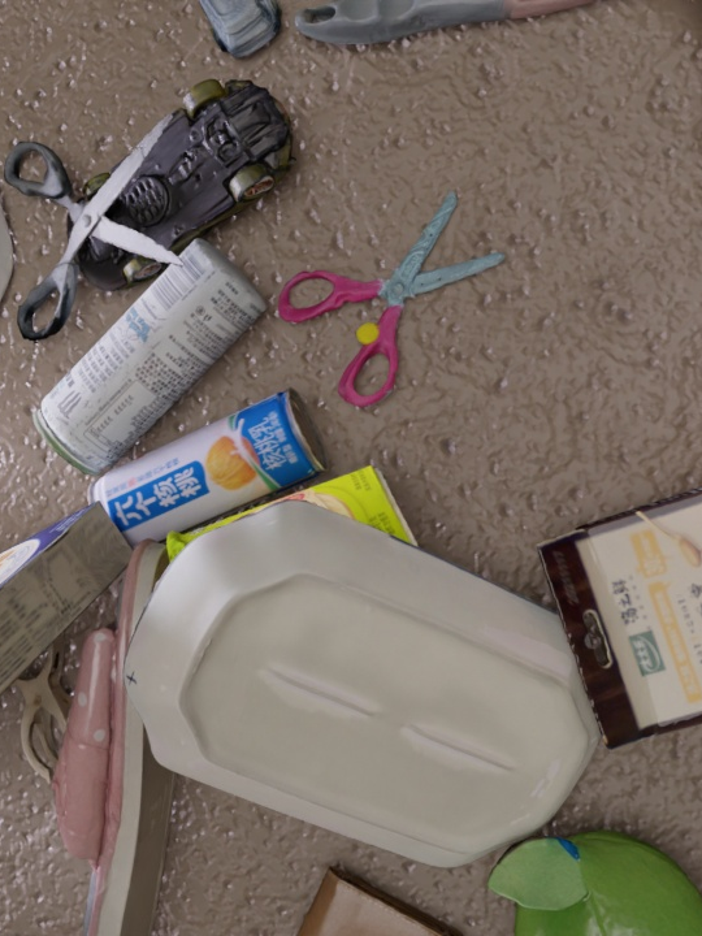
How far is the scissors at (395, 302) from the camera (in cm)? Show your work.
Edges: (289, 322), (457, 194)
Real size parallel to the image plane ≈ 12.1 cm
Size in pixels = √((457 - 289)² + (322 - 194)²) = 211 px
Focal length ≈ 1190 px
Depth = focal length × real size / size in pixels = 1190 × 12.1 / 211 = 68.2 cm
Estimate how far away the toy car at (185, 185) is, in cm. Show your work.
Edges: (89, 281), (274, 96)
Real size parallel to the image plane ≈ 15.4 cm
Size in pixels = √((274 - 89)² + (281 - 96)²) = 262 px
Depth = focal length × real size / size in pixels = 1190 × 15.4 / 262 = 69.9 cm
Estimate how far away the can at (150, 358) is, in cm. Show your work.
Edges: (238, 269), (57, 453)
Real size parallel to the image plane ≈ 15.2 cm
Size in pixels = √((238 - 57)² + (453 - 269)²) = 258 px
Depth = focal length × real size / size in pixels = 1190 × 15.2 / 258 = 70.1 cm
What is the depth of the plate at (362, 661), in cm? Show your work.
Edges: (148, 598), (587, 766)
Real size parallel to the image plane ≈ 24.0 cm
Size in pixels = √((587 - 148)² + (766 - 598)²) = 470 px
Depth = focal length × real size / size in pixels = 1190 × 24.0 / 470 = 60.8 cm
